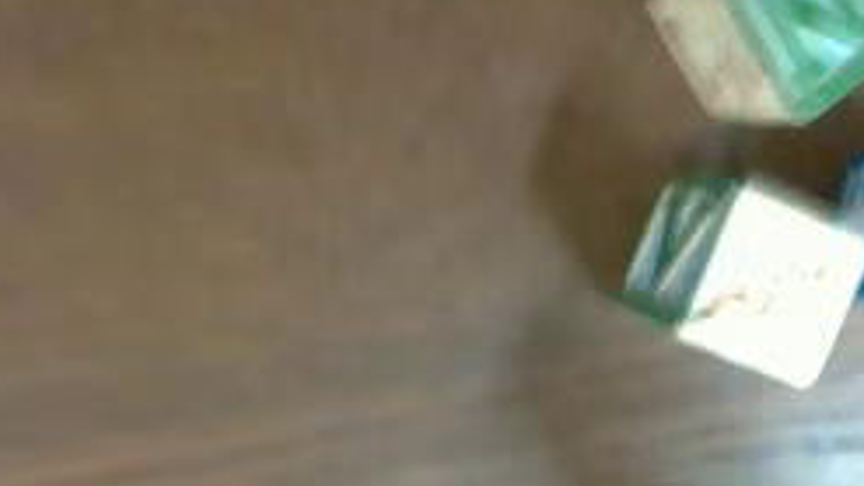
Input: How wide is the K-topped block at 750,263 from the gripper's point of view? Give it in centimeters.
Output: 4.1 cm or so.
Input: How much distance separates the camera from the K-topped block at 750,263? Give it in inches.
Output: 8.2 in.
